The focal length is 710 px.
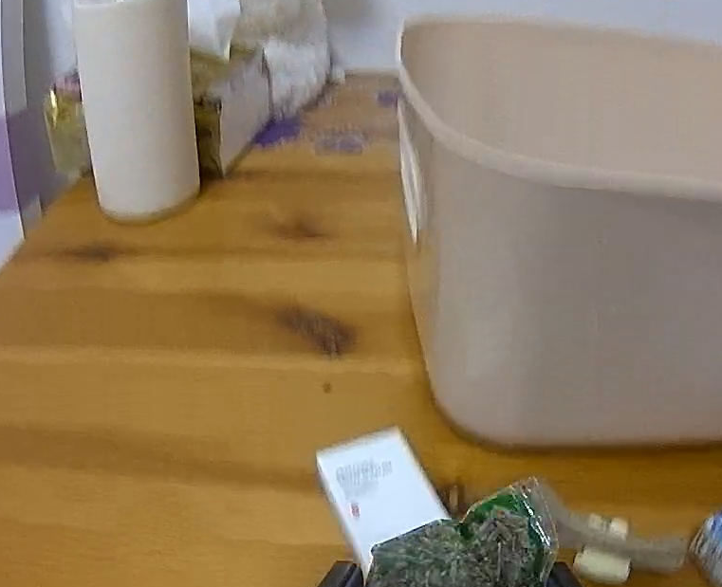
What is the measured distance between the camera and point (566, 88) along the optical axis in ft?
1.169

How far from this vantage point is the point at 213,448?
257 mm

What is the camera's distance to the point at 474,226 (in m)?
0.198

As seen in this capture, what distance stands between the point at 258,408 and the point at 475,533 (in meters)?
0.152

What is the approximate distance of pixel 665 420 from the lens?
23.4cm

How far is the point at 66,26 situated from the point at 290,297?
0.471 m

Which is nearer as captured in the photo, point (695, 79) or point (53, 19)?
point (695, 79)

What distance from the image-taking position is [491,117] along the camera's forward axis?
363 millimetres

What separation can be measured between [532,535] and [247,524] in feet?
0.402

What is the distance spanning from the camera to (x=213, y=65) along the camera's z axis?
0.446m

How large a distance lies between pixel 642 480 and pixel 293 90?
398 millimetres

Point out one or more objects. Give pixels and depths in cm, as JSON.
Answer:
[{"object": "white box", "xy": [381, 497], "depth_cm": 21.8}, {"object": "wooden table", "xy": [120, 397], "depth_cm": 28.0}, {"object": "bin", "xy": [690, 321], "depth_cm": 20.3}, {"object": "cream thermos", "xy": [135, 89], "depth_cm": 36.1}]

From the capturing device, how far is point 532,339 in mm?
211

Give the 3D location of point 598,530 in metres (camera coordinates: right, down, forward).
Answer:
(0.076, 0.076, 0.211)

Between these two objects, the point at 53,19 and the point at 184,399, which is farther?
the point at 53,19

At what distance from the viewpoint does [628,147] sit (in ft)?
1.224

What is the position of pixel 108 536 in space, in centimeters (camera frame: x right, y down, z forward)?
(-8.8, 7.9, 22.2)

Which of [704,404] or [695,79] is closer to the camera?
[704,404]
